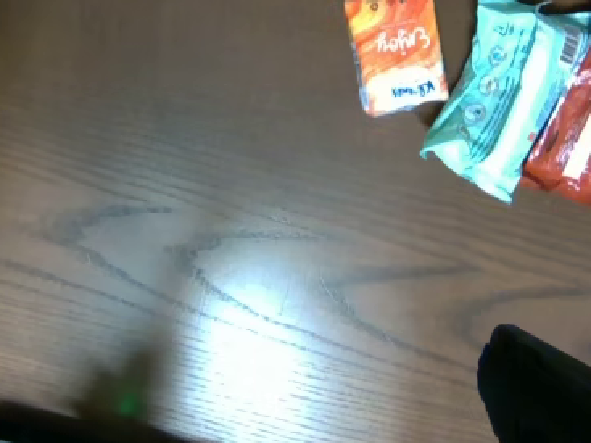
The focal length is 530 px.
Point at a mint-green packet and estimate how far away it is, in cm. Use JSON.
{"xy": [530, 45], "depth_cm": 30.2}
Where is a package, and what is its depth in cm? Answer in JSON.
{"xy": [390, 15], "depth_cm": 31.5}
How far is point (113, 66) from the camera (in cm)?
37.0
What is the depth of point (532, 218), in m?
0.36
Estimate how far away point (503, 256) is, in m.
0.37
